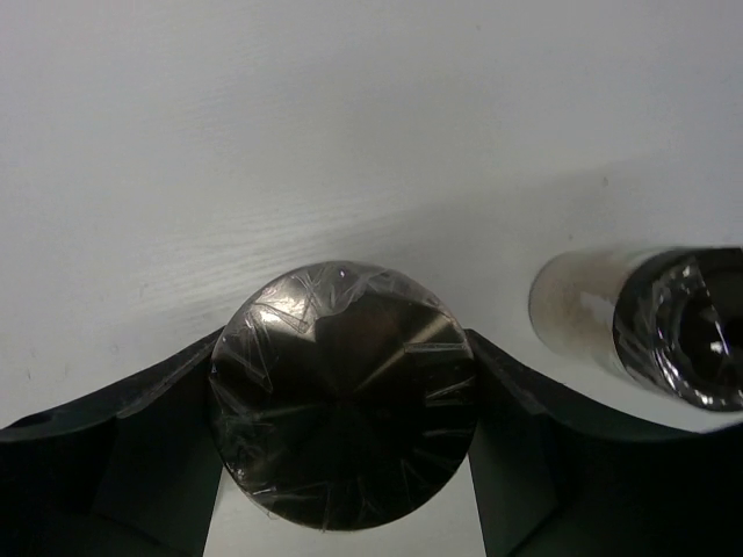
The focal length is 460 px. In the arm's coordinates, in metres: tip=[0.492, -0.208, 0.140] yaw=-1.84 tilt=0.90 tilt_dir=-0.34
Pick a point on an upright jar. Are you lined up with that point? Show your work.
Upright jar: at (343, 395)
Spot straight below the gripper: (348, 337)
Error right in the image ≈ -0.004 m
Error up in the image ≈ -0.008 m
Image right, in the arm's axes = (cos(yaw), sin(yaw)) = (cos(-1.84), sin(-1.84)) = (-0.266, -0.964)
Image up, in the arm's axes = (-sin(yaw), cos(yaw)) = (0.964, -0.266)
Move = error right × image right + error up × image up = -0.004 × (-0.266, -0.964) + (-0.008) × (0.964, -0.266) = (-0.007, 0.006) m
Target = tip + move = (0.492, -0.208) + (-0.007, 0.006) = (0.485, -0.202) m
Length of the move = √((-0.007)² + 0.006²) = 0.009 m
Lined up (within 0.02 m)? 0.009 < 0.02, so yes
